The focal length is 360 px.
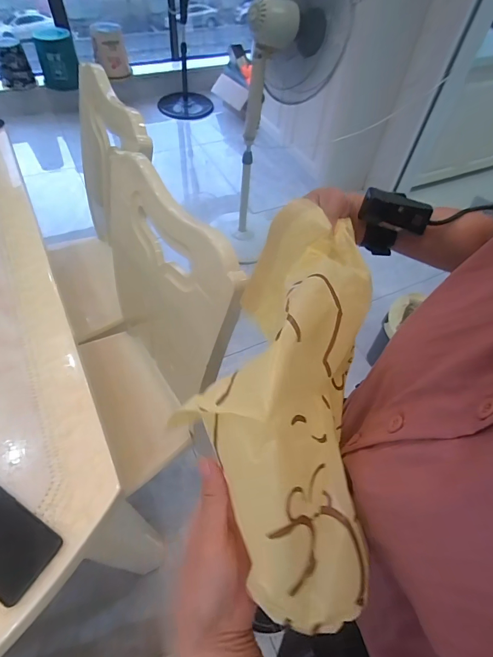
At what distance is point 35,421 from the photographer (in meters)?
0.522

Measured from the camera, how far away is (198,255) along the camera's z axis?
0.570 meters

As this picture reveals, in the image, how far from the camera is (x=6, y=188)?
868mm

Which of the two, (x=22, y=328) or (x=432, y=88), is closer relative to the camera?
(x=22, y=328)

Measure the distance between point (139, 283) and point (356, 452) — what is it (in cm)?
89.6

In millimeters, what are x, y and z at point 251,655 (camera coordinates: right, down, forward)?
(3, 210, 234)

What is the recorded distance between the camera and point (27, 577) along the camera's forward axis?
0.411 meters

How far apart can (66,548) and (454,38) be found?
2487 mm

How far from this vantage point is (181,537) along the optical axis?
121.8cm

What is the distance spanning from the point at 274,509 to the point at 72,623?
120.0 cm

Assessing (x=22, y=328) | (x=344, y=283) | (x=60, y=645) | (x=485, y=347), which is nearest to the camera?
(x=485, y=347)

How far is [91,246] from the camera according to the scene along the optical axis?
1.213 meters

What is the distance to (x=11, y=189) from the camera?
0.872 m

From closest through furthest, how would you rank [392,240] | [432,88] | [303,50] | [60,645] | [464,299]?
[464,299] → [392,240] → [60,645] → [303,50] → [432,88]

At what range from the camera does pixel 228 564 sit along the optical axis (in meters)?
0.231

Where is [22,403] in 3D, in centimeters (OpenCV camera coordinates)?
(-33.2, 11.2, 54.0)

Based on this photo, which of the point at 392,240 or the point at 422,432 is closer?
the point at 422,432

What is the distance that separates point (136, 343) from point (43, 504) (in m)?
0.617

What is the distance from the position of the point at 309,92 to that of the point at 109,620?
1.895 meters

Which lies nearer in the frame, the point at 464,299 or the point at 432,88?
the point at 464,299

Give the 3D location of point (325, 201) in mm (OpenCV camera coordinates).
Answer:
(81, -131, 374)

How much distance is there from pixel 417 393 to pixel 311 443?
2.93 inches

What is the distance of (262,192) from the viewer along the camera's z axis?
2196mm
